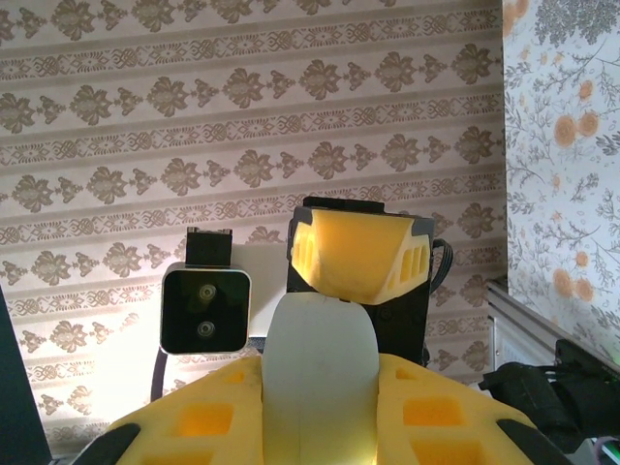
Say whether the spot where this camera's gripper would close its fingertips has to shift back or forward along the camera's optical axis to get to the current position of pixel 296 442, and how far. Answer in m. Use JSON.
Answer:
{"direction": "back", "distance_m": 0.027}

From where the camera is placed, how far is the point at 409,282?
4.77 inches

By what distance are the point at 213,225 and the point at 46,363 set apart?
0.462 m

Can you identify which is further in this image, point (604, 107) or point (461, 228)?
point (461, 228)

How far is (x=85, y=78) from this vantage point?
66.1cm

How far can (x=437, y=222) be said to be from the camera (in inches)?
28.42

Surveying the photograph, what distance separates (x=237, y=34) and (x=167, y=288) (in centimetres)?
60.7

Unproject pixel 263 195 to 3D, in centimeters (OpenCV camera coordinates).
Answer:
(-9.3, -6.9, 70.6)

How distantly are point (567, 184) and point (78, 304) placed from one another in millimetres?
858

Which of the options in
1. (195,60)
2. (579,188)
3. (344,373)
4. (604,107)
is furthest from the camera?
(195,60)

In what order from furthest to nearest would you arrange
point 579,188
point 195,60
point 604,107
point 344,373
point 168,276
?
point 195,60 → point 579,188 → point 604,107 → point 168,276 → point 344,373

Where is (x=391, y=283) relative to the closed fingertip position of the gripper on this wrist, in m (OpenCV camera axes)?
(0.021, -0.021, 0.015)

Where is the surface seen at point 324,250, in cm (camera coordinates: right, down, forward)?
(0.3, 0.6, 11.5)

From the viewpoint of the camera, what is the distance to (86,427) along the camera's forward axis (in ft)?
2.607

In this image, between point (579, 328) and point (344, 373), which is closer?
point (344, 373)

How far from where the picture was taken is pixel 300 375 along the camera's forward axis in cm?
7.5

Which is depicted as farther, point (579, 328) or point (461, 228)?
point (461, 228)

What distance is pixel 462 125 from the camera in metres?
0.689

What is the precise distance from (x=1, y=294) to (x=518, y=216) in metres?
0.909

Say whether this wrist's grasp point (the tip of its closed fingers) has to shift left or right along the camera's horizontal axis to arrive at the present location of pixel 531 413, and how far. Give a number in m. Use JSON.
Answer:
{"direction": "right", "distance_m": 0.238}

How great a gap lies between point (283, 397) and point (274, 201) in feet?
2.118

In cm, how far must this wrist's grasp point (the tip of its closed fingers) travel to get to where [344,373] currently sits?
1.7

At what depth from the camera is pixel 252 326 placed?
0.632 feet

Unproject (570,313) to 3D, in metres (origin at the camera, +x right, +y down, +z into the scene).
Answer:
(0.348, 0.110, 0.506)

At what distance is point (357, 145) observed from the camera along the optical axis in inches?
27.27

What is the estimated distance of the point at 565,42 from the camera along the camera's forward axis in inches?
17.98

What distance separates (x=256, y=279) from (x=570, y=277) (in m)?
0.477
